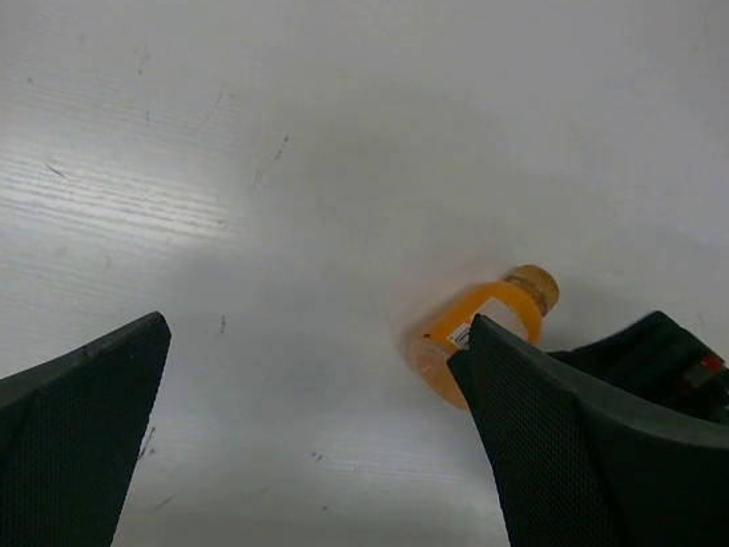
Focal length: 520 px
With the gripper as reference, the orange bottle located at x=496, y=300 sits to the right.
The axial distance from the jaws to the orange bottle located at x=496, y=300 is 5 inches.
